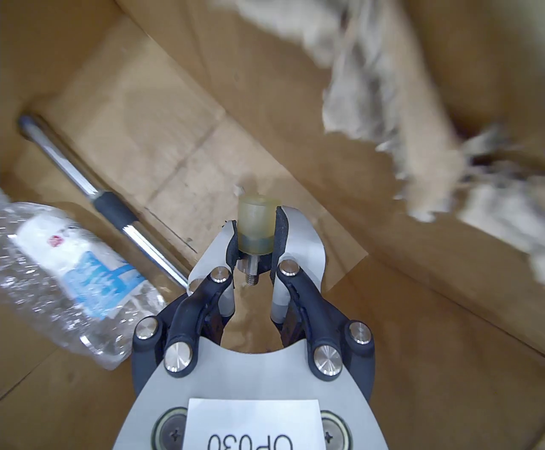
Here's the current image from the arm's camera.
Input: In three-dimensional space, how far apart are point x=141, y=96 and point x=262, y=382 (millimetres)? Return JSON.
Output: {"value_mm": 218}
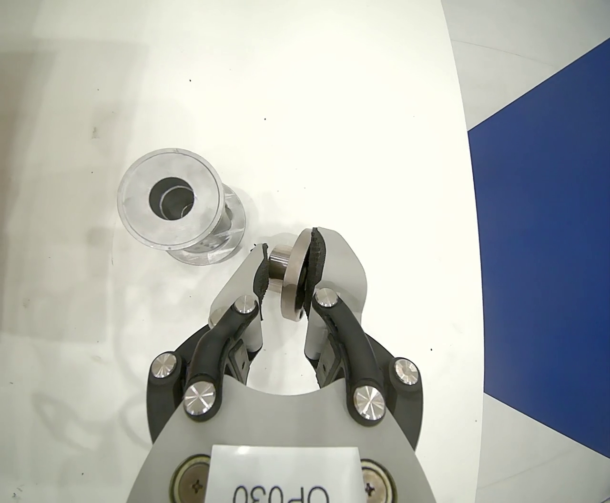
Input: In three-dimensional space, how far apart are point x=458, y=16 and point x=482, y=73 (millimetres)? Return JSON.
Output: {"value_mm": 327}
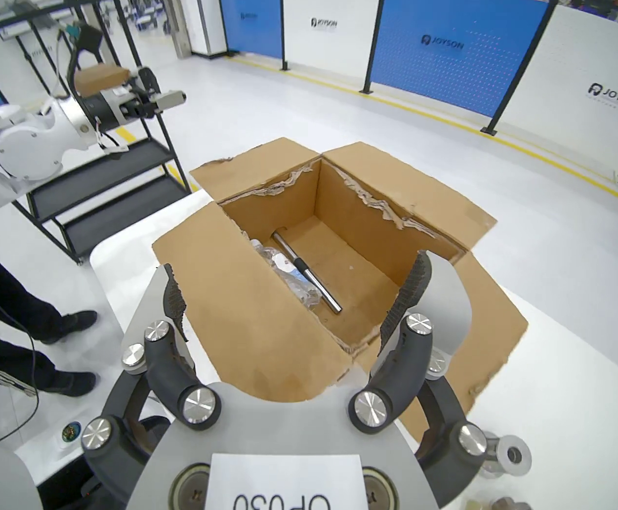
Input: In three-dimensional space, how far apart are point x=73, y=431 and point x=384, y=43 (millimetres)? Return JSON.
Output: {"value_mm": 3594}
